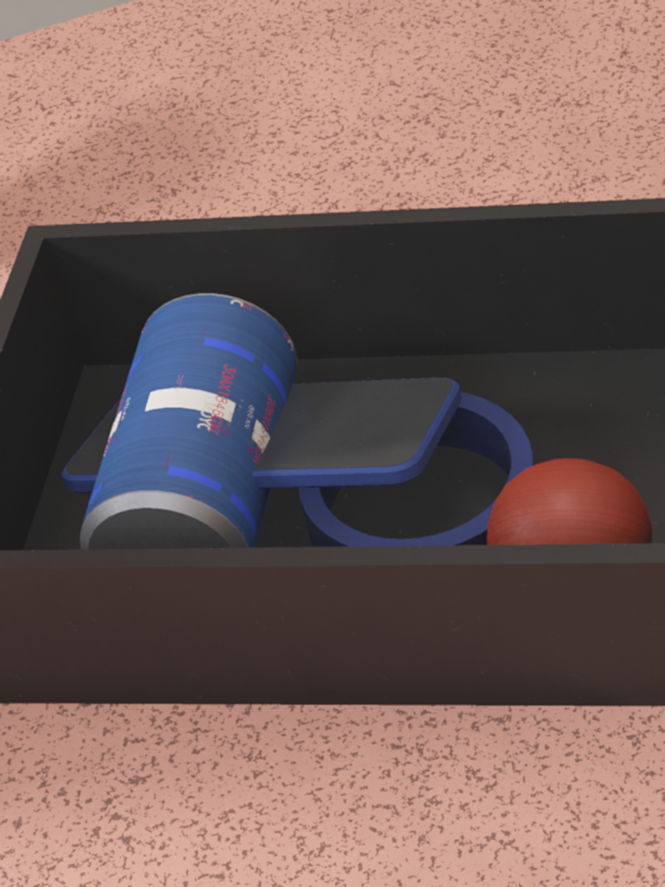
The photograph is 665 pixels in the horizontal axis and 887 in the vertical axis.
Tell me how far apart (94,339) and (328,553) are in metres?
0.24

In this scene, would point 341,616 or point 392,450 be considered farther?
point 392,450

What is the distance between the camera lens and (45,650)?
84.6cm

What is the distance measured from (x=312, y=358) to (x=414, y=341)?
0.153 feet

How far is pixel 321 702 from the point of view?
0.84 m

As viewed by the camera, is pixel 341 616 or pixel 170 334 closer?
pixel 341 616

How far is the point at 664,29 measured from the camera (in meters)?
1.13

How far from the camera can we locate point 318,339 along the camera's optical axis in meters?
0.98

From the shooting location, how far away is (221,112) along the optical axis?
1140 millimetres

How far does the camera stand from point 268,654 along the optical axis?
0.83 metres

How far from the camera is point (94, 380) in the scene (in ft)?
3.28

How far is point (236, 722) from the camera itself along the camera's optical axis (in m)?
0.84

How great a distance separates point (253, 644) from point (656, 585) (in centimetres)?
15.1

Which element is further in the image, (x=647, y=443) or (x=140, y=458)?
(x=647, y=443)

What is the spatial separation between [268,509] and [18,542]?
102 millimetres

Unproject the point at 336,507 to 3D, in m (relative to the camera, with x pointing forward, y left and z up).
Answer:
(0.915, -0.002, -0.026)

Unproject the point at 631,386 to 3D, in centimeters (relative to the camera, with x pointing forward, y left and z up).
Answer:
(93.8, -12.3, 2.3)
